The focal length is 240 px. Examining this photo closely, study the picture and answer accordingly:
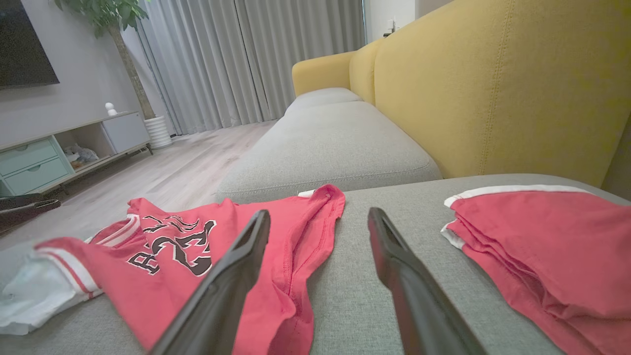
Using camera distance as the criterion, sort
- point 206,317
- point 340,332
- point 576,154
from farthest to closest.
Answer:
1. point 576,154
2. point 340,332
3. point 206,317

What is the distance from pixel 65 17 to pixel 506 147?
11.851 feet

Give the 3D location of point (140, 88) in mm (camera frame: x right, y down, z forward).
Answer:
(-2036, -1262, 2769)

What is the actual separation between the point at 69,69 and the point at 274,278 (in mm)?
3275

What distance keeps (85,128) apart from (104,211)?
4.075 ft

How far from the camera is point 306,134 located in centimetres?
79.3

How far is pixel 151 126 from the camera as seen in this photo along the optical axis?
9.186 feet

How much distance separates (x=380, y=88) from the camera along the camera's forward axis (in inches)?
48.76

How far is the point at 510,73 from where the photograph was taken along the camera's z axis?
410 mm

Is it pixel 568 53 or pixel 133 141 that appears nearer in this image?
pixel 568 53

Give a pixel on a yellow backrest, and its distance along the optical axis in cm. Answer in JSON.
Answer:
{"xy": [493, 89], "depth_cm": 43.5}

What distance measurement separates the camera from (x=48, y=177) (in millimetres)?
1653

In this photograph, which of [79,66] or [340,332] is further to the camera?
[79,66]

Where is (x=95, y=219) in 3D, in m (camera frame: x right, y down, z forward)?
(-1.290, 0.131, 1.389)

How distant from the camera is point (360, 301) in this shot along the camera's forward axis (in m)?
0.19

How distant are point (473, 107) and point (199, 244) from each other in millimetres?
546

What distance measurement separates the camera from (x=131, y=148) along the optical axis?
2.40m

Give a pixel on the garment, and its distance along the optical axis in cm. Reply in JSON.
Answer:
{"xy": [301, 237], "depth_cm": 26.8}

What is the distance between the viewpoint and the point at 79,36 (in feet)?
7.48
